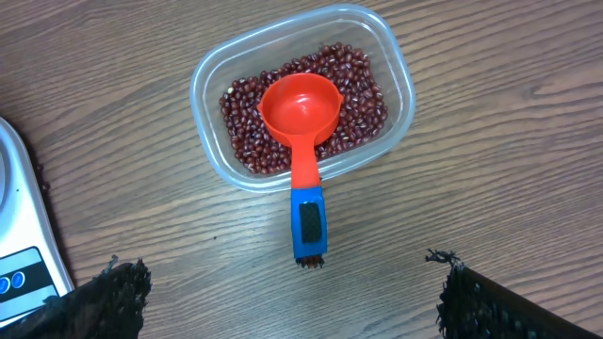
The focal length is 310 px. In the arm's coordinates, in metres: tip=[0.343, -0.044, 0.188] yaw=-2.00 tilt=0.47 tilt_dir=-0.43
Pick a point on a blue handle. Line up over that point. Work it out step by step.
Blue handle: at (308, 212)
Spot straight below the gripper: (299, 228)
Error right in the picture ≈ 0.005 m
Error up in the picture ≈ 0.010 m
Picture right, in the arm's axes = (cos(yaw), sin(yaw)) = (cos(-2.00), sin(-2.00)) = (-0.416, -0.909)
Picture up, in the arm's axes = (-sin(yaw), cos(yaw)) = (0.909, -0.416)
Move = error right × picture right + error up × picture up = 0.005 × (-0.416, -0.909) + 0.010 × (0.909, -0.416) = (0.007, -0.009) m
Target = tip + move = (0.343, -0.044) + (0.007, -0.009) = (0.350, -0.053) m
Distance to move = √(0.007² + (-0.009)²) = 0.011 m
Lined up to begin with (within 0.02 m)? 0.011 < 0.02, so yes
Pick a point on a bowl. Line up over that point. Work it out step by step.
Bowl: at (260, 50)
Spot straight below the gripper: (299, 228)
Error right in the picture ≈ -0.032 m
Error up in the picture ≈ 0.133 m
Picture right, in the arm's axes = (cos(yaw), sin(yaw)) = (cos(-2.00), sin(-2.00)) = (-0.416, -0.909)
Picture up, in the arm's axes = (-sin(yaw), cos(yaw)) = (0.909, -0.416)
Move = error right × picture right + error up × picture up = -0.032 × (-0.416, -0.909) + 0.133 × (0.909, -0.416) = (0.134, -0.026) m
Target = tip + move = (0.343, -0.044) + (0.134, -0.026) = (0.477, -0.070) m
Distance to move = √(0.134² + (-0.026)²) = 0.136 m
Lined up to begin with (within 0.02 m)? 0.136 ≥ 0.02, so no
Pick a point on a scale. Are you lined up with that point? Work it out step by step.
Scale: at (34, 277)
Spot straight below the gripper: (299, 228)
Error right in the picture ≈ -0.242 m
Error up in the picture ≈ -0.058 m
Picture right, in the arm's axes = (cos(yaw), sin(yaw)) = (cos(-2.00), sin(-2.00)) = (-0.416, -0.909)
Picture up, in the arm's axes = (-sin(yaw), cos(yaw)) = (0.909, -0.416)
Move = error right × picture right + error up × picture up = -0.242 × (-0.416, -0.909) + (-0.058) × (0.909, -0.416) = (0.048, 0.244) m
Target = tip + move = (0.343, -0.044) + (0.048, 0.244) = (0.391, 0.200) m
Distance to move = √(0.048² + 0.244²) = 0.249 m
Lined up (within 0.02 m)? 0.249 ≥ 0.02, so no
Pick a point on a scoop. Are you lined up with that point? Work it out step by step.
Scoop: at (298, 107)
Spot straight below the gripper: (299, 228)
Error right in the picture ≈ -0.003 m
Error up in the picture ≈ 0.095 m
Picture right, in the arm's axes = (cos(yaw), sin(yaw)) = (cos(-2.00), sin(-2.00)) = (-0.416, -0.909)
Picture up, in the arm's axes = (-sin(yaw), cos(yaw)) = (0.909, -0.416)
Move = error right × picture right + error up × picture up = -0.003 × (-0.416, -0.909) + 0.095 × (0.909, -0.416) = (0.088, -0.037) m
Target = tip + move = (0.343, -0.044) + (0.088, -0.037) = (0.431, -0.081) m
Distance to move = √(0.088² + (-0.037)²) = 0.095 m
Lined up (within 0.02 m)? 0.095 ≥ 0.02, so no
